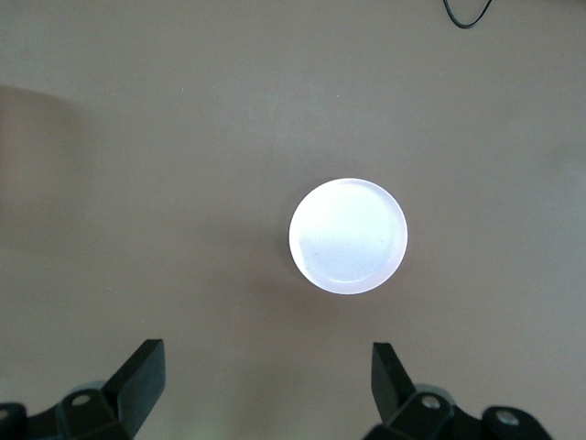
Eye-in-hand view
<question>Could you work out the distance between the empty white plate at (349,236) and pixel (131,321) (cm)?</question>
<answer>About 39.8 cm.</answer>
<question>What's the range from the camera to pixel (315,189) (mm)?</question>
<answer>About 565 mm.</answer>
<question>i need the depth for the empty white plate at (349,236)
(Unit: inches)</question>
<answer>About 22.4 in.</answer>
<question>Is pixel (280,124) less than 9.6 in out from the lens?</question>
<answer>Nope.</answer>
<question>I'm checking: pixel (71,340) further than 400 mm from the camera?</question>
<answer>Yep.</answer>
